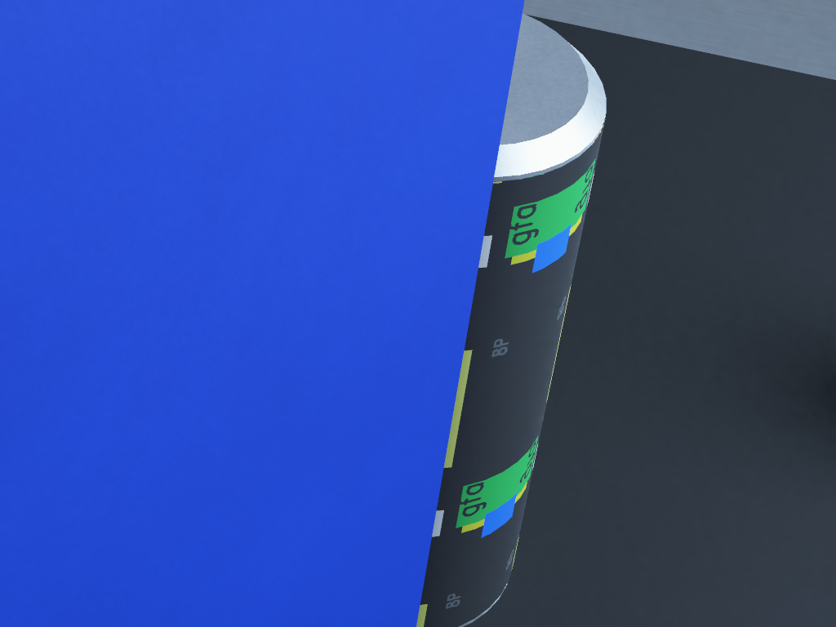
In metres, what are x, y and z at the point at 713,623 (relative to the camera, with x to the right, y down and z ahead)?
(0.065, 0.068, 0.547)

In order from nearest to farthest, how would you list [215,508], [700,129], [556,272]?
[215,508], [556,272], [700,129]

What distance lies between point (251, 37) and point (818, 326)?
326 mm

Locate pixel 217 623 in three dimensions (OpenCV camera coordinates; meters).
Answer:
(-0.033, 0.050, 0.406)

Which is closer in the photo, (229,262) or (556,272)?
(229,262)

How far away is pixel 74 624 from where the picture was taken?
370 millimetres

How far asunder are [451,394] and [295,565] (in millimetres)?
40

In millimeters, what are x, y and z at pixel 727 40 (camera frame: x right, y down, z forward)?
(234, -206, 1887)

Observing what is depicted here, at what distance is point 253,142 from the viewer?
33.8cm

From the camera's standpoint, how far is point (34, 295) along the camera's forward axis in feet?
1.044

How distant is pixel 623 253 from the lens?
63.7 cm

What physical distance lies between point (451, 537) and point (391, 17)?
0.601 feet

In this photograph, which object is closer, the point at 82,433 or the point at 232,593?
the point at 82,433

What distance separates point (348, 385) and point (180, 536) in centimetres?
3.7

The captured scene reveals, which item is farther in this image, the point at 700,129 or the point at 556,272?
the point at 700,129

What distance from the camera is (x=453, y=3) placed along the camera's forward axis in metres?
0.358

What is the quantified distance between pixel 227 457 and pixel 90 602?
3.0 centimetres

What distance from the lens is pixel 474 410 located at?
485 mm

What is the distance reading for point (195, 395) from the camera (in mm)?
362

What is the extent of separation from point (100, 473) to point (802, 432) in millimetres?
278

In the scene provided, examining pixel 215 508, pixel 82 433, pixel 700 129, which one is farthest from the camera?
pixel 700 129

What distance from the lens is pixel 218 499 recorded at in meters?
0.384

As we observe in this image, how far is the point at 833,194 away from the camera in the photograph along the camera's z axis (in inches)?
26.20
